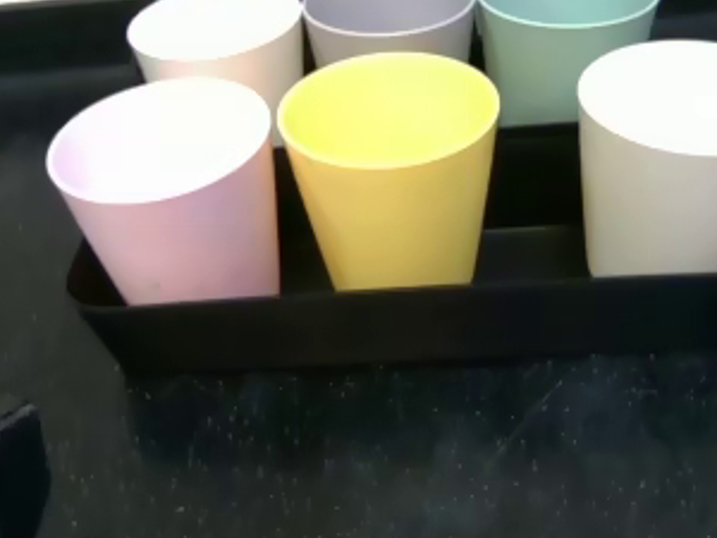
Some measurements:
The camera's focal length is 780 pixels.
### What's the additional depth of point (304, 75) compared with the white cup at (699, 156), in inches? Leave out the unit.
4.7

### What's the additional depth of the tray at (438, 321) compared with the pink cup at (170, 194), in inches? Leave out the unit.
1.5

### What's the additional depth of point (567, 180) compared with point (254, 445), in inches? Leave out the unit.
2.0

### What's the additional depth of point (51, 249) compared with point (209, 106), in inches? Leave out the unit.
3.2

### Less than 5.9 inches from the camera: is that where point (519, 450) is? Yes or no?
no

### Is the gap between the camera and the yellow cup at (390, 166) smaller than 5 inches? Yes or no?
no

